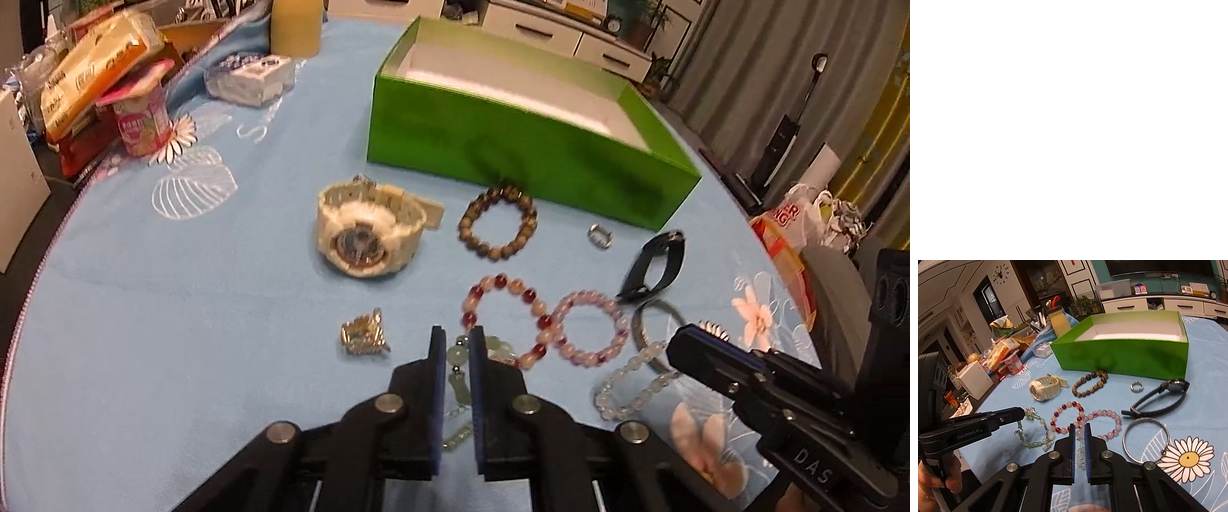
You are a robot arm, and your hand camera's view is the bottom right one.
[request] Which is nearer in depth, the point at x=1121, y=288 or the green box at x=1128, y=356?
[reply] green box at x=1128, y=356
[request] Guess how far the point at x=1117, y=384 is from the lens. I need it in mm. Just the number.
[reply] 235
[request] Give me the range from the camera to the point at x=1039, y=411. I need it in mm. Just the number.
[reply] 259
